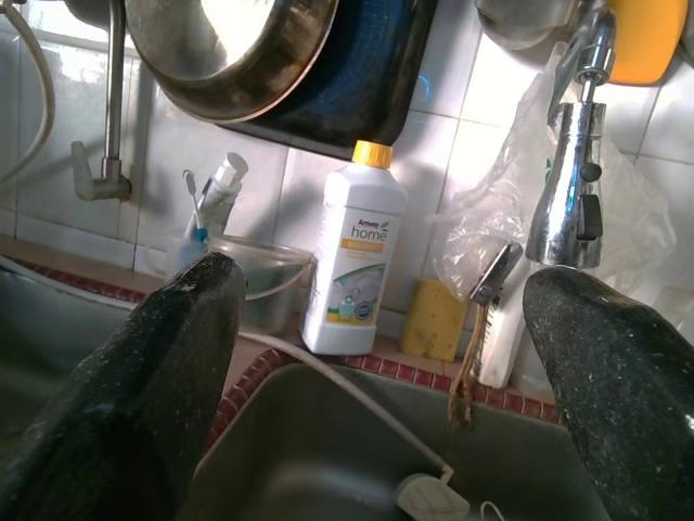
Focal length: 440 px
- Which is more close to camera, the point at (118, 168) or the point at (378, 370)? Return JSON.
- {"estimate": "point at (378, 370)"}
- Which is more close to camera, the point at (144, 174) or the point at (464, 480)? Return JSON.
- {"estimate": "point at (464, 480)"}
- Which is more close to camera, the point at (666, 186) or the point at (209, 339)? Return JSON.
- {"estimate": "point at (209, 339)"}
